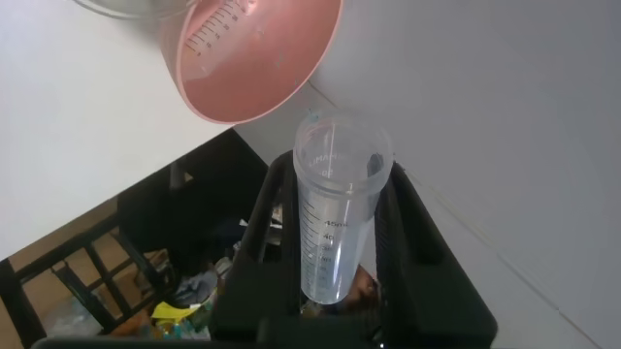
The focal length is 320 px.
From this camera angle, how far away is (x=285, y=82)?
301 mm

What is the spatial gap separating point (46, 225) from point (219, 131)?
202 mm

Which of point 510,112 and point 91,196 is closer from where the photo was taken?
point 510,112

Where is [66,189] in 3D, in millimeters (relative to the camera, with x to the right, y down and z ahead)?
(-229, 11, 295)

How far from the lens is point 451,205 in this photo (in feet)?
1.26

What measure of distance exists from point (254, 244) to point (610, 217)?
30.3 cm

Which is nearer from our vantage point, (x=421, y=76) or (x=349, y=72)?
(x=421, y=76)

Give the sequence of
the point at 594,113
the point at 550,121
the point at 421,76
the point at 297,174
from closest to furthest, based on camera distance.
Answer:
1. the point at 297,174
2. the point at 594,113
3. the point at 550,121
4. the point at 421,76

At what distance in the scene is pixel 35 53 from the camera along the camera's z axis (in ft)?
0.65

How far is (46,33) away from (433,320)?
26.0 cm

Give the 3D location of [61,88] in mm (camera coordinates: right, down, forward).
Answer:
(-178, -65, 225)

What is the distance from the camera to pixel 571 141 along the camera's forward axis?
23.9 centimetres

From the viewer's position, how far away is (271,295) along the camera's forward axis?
7.2cm

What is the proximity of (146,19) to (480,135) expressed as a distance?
30.3cm

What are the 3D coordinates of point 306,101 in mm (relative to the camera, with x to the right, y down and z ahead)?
(-3, -121, 498)

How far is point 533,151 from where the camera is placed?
0.27 m

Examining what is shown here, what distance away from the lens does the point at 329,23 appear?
27.2 cm

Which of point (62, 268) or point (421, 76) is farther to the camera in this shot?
point (62, 268)

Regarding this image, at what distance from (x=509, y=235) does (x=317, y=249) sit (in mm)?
307

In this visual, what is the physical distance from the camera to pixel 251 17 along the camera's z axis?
0.28 meters

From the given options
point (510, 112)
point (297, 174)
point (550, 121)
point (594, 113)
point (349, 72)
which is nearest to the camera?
point (297, 174)

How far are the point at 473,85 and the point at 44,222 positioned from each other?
0.42 meters

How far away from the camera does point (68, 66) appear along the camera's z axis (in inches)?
8.56
